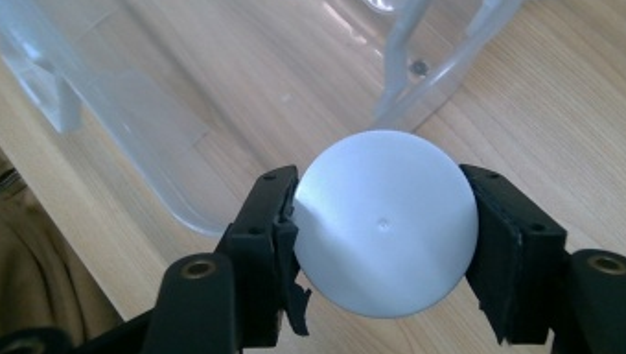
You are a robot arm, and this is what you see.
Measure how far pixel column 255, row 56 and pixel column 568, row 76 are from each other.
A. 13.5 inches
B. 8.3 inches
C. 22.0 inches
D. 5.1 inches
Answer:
B
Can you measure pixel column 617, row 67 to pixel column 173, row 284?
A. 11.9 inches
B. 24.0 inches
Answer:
A
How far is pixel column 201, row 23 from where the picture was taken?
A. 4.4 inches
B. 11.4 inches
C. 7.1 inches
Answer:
B
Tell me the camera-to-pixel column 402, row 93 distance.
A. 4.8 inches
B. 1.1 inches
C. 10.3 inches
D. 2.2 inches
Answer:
C
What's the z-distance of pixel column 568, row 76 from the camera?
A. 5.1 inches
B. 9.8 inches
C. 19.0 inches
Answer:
B
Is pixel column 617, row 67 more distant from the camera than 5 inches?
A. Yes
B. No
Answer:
A
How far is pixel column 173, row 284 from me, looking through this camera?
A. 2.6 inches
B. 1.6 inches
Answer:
A
